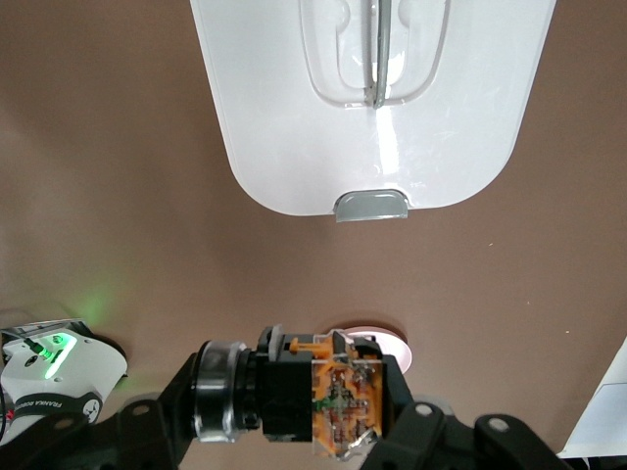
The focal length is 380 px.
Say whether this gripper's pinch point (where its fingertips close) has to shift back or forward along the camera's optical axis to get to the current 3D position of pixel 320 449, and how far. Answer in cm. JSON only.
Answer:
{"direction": "back", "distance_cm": 4.0}

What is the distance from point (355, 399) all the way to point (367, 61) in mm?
228

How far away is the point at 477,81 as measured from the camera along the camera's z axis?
27.4 centimetres

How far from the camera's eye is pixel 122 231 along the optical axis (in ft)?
1.807

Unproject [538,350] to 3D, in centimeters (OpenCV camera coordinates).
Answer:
(43.2, 21.6, 73.4)

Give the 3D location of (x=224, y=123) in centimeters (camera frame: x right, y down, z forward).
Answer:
(-7.1, -8.9, 29.3)

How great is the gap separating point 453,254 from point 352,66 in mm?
391

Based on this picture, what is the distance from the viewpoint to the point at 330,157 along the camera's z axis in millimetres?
309

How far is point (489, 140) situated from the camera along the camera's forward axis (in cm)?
30.2

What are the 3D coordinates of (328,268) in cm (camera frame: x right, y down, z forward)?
(1.9, 4.6, 59.6)

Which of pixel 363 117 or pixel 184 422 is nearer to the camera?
pixel 184 422

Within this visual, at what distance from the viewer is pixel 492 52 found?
0.262 m

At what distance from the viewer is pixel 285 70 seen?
0.880ft

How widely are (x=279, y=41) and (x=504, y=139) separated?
0.189m

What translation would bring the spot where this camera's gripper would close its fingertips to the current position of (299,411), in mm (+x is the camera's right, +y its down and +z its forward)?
(5, -5, -40)

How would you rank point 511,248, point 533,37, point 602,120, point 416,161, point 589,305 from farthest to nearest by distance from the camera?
point 589,305 → point 511,248 → point 602,120 → point 416,161 → point 533,37

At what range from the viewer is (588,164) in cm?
48.5

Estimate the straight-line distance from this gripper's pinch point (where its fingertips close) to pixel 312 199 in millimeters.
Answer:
196

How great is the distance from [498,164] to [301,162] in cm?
16.5

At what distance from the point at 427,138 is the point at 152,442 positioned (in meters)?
0.277

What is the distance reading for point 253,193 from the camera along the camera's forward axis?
333 mm

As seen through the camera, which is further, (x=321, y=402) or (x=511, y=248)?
(x=511, y=248)

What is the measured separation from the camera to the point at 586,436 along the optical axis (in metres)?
0.964

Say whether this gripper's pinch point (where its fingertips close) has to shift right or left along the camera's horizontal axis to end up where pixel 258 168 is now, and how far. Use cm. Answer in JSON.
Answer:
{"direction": "left", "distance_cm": 3.8}

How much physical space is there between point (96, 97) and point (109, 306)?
14.63 inches

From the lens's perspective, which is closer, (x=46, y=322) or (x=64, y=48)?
(x=64, y=48)

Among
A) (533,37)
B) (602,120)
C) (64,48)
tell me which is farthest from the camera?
(602,120)
